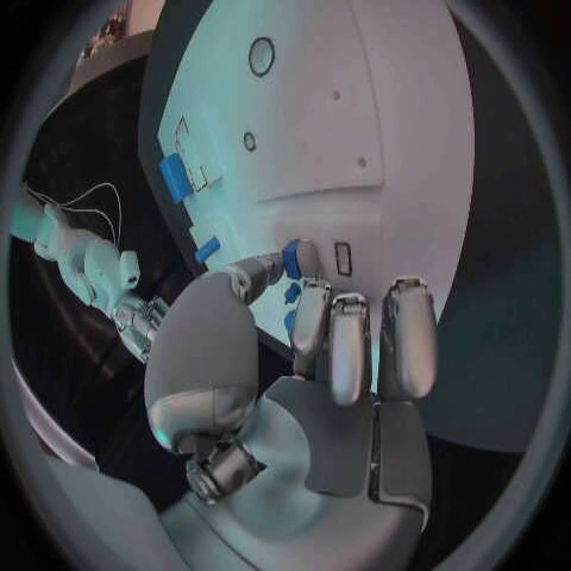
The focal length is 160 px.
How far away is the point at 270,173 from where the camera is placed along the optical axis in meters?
0.11

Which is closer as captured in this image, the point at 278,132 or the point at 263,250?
the point at 278,132

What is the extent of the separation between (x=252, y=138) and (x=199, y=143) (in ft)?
0.24

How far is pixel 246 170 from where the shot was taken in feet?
0.40

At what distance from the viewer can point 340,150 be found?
0.244 feet

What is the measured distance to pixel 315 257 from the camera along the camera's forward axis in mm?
125

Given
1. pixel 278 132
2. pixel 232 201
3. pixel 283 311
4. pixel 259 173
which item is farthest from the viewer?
pixel 283 311

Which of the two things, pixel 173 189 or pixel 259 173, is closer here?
pixel 259 173

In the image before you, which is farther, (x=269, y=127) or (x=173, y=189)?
(x=173, y=189)

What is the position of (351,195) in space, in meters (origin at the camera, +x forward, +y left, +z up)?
(0.090, -0.039, 0.045)

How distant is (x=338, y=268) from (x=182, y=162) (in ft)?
0.81

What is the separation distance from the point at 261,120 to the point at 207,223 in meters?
0.17

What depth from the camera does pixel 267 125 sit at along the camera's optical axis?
0.292ft

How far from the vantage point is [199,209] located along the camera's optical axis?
0.23 metres

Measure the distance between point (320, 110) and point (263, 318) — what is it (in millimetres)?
277

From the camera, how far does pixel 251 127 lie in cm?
9.6

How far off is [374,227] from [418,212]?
2.8 cm

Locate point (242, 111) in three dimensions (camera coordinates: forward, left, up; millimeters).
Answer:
(92, 35, 107)

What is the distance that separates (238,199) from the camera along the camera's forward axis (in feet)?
0.51

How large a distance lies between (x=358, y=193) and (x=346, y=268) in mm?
45

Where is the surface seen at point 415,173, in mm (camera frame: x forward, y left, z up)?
(61, -67, 47)

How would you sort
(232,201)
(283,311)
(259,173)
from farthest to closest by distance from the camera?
(283,311) → (232,201) → (259,173)

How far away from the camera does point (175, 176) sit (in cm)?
18.1
